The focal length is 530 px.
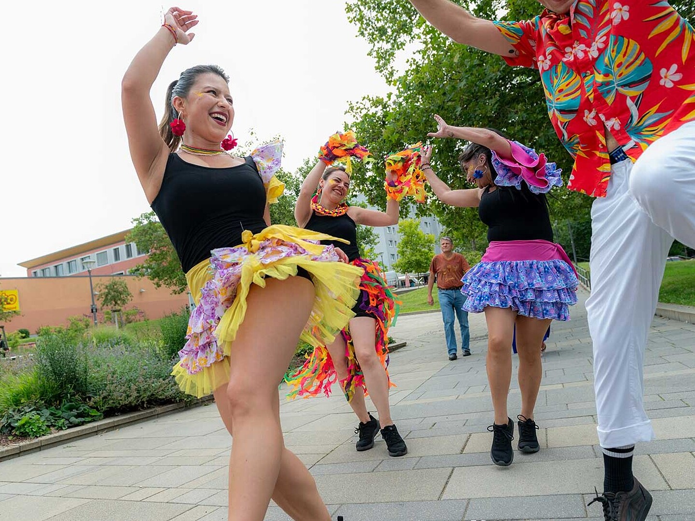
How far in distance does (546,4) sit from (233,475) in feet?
6.77

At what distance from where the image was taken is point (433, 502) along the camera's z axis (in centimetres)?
260

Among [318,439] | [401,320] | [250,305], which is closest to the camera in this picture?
[250,305]

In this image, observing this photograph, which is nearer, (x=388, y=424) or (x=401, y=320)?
(x=388, y=424)

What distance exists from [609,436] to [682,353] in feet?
15.8

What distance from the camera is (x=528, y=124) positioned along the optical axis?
35.3ft

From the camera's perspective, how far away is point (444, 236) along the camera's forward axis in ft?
41.5

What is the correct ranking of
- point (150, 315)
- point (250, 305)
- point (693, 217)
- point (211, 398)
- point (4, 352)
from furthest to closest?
point (150, 315), point (4, 352), point (211, 398), point (250, 305), point (693, 217)

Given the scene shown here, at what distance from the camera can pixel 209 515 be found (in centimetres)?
290

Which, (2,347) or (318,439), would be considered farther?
(2,347)

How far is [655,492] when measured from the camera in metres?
2.32

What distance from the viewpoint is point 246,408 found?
1725 mm

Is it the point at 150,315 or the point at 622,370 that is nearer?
the point at 622,370

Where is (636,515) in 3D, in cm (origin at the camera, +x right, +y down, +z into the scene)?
(106, 93, 193)

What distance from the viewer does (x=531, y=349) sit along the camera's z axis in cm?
329

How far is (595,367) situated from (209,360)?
1.47m

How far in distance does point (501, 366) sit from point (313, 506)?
5.36ft

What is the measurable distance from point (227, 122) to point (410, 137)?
10.00 metres

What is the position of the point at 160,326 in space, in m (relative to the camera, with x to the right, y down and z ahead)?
(-3.39, 1.21, 9.59)

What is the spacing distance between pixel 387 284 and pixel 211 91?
2357mm

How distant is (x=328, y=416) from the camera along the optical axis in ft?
18.3

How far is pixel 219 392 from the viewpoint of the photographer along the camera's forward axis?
207cm

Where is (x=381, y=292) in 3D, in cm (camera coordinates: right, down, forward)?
(27, 25, 415)
